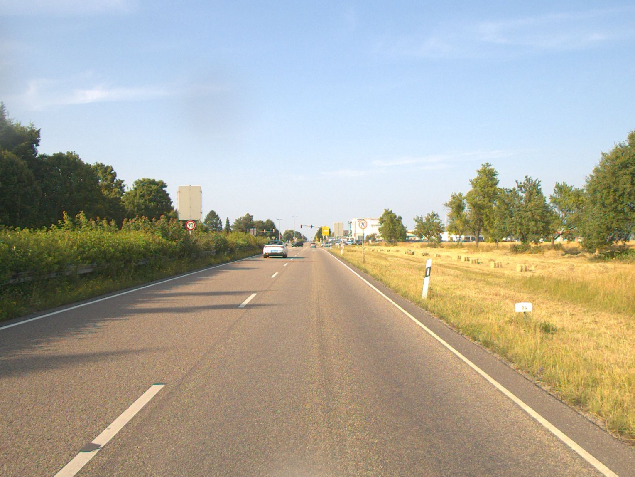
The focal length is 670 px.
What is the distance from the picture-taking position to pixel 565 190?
7869 centimetres

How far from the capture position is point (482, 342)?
10398mm

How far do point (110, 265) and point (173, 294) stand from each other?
4342 mm

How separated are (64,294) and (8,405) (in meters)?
9.65

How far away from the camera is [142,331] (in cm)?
1105

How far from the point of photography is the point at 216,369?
311 inches

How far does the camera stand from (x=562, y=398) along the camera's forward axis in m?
6.76

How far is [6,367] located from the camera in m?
8.00

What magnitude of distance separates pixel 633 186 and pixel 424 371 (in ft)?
134

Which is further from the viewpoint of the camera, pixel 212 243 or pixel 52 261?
pixel 212 243

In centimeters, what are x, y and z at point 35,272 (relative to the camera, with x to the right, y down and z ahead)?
(-658, 74, 1573)

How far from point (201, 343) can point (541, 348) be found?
485 centimetres

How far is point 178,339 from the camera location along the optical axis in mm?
10240

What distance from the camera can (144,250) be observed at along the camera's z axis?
24899mm

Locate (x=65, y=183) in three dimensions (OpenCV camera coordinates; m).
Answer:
(-25.57, -5.32, 68.46)

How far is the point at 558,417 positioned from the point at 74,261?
47.7ft

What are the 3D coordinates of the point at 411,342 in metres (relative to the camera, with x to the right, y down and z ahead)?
(1.42, 1.50, 10.12)

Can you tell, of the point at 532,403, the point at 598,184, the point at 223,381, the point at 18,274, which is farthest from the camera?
the point at 598,184

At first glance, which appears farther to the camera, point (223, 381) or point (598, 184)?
point (598, 184)

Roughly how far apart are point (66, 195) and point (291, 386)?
67.2 meters

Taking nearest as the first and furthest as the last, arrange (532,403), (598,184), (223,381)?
(532,403) < (223,381) < (598,184)

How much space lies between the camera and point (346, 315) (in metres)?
13.7

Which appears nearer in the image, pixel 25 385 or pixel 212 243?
pixel 25 385
